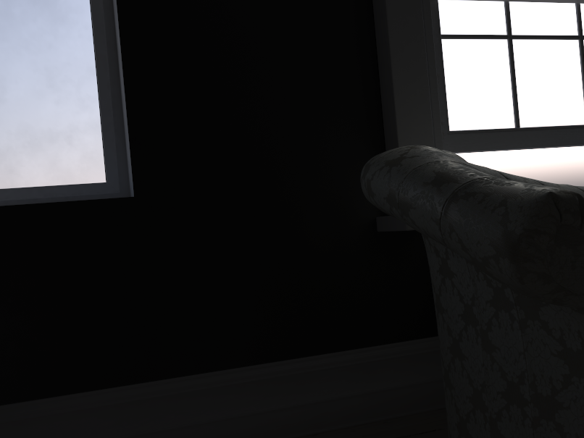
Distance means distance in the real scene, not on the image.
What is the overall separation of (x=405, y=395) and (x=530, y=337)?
4.90 feet

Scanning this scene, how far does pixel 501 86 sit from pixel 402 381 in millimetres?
1496

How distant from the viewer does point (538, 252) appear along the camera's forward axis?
122 centimetres

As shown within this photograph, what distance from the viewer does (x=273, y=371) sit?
2752 mm

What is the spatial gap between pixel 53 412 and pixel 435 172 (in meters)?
1.80

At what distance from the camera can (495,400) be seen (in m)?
1.68

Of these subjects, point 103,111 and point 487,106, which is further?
point 487,106

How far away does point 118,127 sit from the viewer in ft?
9.57

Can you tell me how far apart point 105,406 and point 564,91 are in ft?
8.56

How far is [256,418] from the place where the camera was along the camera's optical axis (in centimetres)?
271

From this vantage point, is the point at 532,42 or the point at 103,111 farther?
the point at 532,42

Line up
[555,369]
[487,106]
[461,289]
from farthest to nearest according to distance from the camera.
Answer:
[487,106], [461,289], [555,369]

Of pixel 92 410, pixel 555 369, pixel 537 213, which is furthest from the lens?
pixel 92 410

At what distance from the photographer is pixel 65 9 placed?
2.91 metres

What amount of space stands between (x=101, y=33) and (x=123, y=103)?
1.22 feet

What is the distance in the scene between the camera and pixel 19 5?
9.36 feet

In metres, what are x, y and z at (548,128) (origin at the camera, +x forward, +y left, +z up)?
(3.15, -1.27, 0.45)

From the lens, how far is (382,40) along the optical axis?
2.89 metres

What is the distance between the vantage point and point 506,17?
10.2 feet

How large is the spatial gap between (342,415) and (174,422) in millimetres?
721

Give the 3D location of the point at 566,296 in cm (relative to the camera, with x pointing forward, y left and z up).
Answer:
(126, -55, -15)

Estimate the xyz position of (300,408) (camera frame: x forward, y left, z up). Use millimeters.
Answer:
(2766, -37, -819)

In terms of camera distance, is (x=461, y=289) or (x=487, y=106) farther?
(x=487, y=106)
